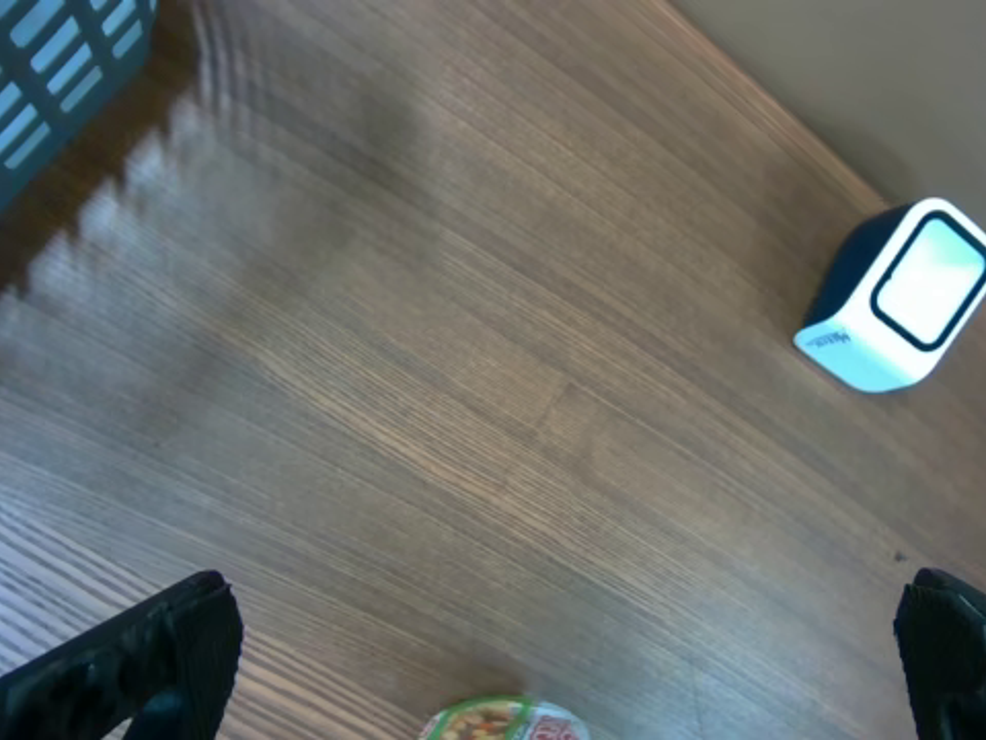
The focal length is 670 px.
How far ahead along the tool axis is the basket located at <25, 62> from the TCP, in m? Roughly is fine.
Still 0.22 metres.
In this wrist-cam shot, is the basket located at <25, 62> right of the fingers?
no
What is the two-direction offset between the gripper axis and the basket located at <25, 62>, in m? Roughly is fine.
It's 0.22 metres left and 0.07 metres up.
